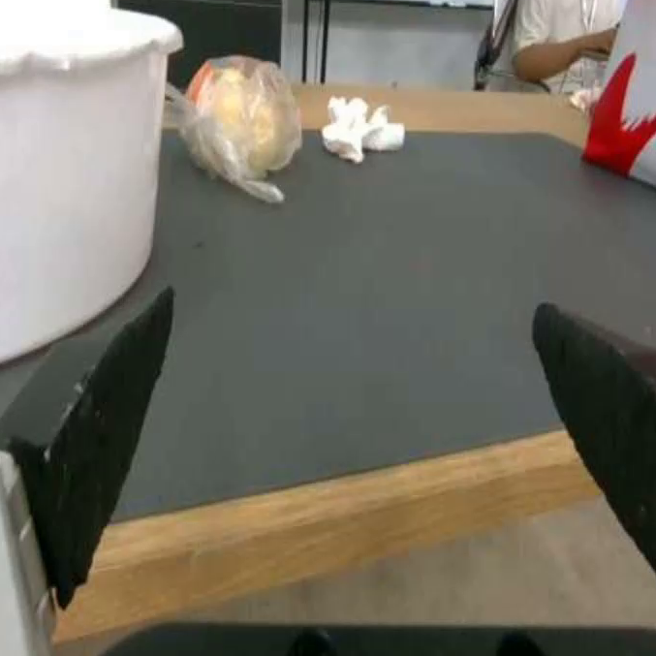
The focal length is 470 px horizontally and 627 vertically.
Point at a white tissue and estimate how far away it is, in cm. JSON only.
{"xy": [350, 134], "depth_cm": 43.2}
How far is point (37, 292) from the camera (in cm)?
18.1
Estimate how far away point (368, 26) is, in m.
2.97
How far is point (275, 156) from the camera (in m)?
0.36
